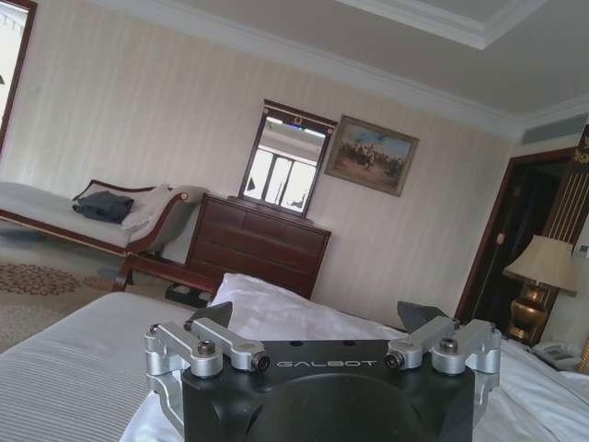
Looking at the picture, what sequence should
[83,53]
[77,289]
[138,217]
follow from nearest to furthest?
[77,289] < [138,217] < [83,53]

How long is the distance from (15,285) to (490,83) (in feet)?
12.668

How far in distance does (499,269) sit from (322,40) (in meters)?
2.739

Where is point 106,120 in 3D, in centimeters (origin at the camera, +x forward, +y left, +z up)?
(348.8, 183.9, 103.2)

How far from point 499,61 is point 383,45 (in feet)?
2.910

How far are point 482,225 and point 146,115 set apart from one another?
3.516 m

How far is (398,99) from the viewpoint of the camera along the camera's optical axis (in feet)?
11.695

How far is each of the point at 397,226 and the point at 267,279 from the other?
1.431m

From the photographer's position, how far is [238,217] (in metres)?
3.149

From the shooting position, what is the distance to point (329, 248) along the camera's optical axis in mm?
3664

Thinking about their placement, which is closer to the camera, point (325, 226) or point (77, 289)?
point (77, 289)

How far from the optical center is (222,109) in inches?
138.68

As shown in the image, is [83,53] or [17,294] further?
[83,53]

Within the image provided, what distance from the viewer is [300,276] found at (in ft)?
10.553

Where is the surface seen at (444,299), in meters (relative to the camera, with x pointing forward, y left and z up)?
(3.739, -1.523, -0.753)

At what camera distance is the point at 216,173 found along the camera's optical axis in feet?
11.711

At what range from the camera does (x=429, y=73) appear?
3218 millimetres

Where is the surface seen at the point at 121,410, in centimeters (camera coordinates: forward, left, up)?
(88.9, 43.1, -45.2)

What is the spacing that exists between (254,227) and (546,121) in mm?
2796

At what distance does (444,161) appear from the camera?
11.901 feet

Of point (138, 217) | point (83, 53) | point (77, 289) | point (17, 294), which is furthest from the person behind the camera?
point (83, 53)

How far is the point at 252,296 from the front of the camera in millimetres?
1500
